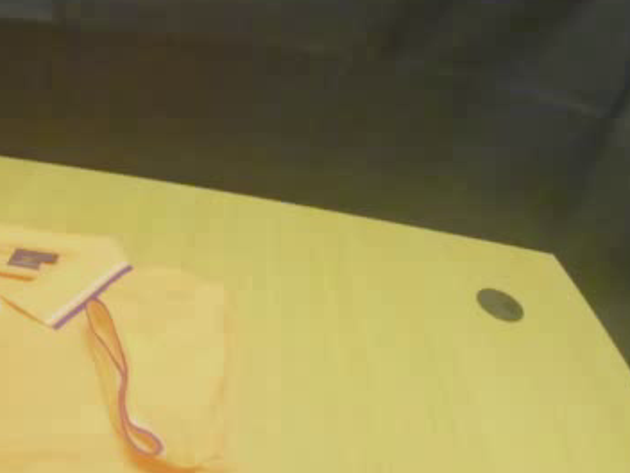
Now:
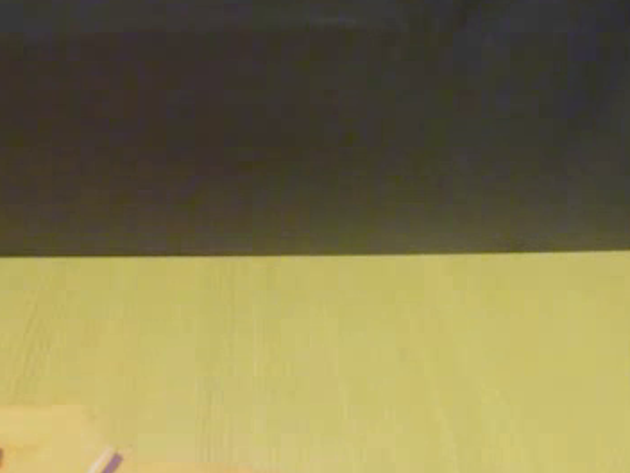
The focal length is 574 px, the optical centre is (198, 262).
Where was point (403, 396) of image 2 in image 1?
[306, 268]
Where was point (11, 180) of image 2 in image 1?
[86, 113]
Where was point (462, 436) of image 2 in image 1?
[339, 292]
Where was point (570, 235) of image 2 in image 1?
[448, 217]
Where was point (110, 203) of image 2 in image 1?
[146, 139]
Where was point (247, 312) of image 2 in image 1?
[219, 215]
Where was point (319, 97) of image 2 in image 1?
[289, 95]
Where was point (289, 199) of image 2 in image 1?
[258, 156]
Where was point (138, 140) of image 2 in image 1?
[175, 102]
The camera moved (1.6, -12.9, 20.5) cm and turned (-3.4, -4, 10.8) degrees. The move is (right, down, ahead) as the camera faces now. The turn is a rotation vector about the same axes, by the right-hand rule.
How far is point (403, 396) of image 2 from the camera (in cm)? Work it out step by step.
Match in image 1: (306, 268)
Lens distortion: too large to triangulate
Depth: about 29.6 cm
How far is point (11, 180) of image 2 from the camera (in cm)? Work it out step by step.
Match in image 1: (86, 113)
Lens distortion: too large to triangulate
Depth: about 38.1 cm
